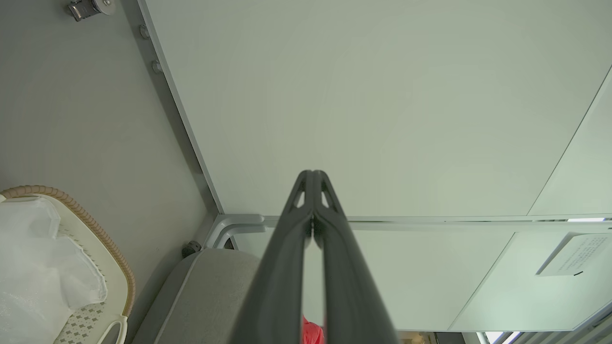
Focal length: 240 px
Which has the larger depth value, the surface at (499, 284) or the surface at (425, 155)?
The surface at (499, 284).
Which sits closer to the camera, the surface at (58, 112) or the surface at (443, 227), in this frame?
The surface at (58, 112).
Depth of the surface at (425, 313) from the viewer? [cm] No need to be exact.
Approx. 125 centimetres.
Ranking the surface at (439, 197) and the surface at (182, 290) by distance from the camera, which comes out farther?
The surface at (439, 197).
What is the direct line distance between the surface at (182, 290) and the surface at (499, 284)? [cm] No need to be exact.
Approx. 136 centimetres.
